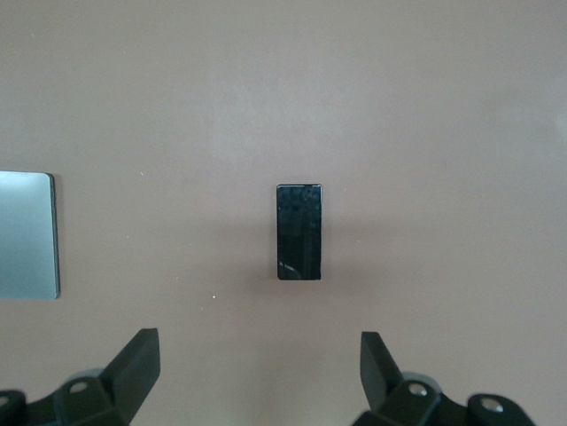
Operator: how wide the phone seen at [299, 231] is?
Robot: I'd say 2.8 inches.
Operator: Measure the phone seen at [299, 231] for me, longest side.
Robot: That's around 6.1 inches.
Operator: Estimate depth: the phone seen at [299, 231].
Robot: Estimated at 21.8 inches.
